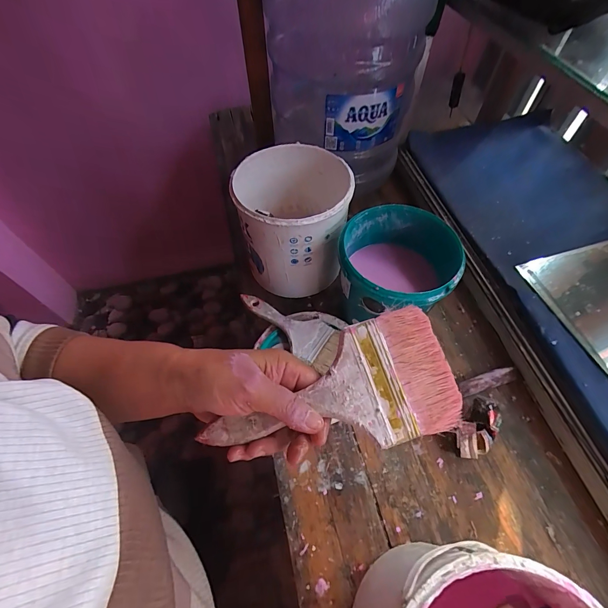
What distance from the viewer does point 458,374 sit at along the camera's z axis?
0.509 metres

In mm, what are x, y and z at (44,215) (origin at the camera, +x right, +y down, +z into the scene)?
(-1067, -362, 1337)

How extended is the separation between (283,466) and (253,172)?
46.8cm

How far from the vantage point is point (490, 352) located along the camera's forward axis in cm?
52.2

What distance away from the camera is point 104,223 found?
133.7 centimetres

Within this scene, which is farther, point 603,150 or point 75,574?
point 603,150

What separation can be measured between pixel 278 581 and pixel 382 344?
3.252 ft

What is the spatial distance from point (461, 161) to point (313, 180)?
39.1 centimetres

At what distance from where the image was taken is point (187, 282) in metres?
1.399

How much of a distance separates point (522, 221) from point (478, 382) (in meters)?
0.362

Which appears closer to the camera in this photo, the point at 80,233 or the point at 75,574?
the point at 75,574

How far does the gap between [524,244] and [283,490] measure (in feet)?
1.911

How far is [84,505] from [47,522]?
0.057 feet

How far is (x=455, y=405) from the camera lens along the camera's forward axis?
0.817 ft

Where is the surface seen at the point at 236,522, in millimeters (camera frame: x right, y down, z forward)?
(-204, 666, 991)

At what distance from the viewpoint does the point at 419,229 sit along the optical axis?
19.34 inches

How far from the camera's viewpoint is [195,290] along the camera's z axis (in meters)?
1.400

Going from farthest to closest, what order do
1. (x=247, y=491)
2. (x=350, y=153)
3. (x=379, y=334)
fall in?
(x=247, y=491)
(x=350, y=153)
(x=379, y=334)

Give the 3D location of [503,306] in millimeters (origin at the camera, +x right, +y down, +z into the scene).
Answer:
(318, 5, 520)

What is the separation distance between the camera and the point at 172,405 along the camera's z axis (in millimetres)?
270

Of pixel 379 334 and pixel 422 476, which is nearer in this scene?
pixel 379 334

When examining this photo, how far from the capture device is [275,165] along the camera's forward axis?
1.785ft

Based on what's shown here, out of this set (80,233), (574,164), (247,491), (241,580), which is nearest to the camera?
(574,164)
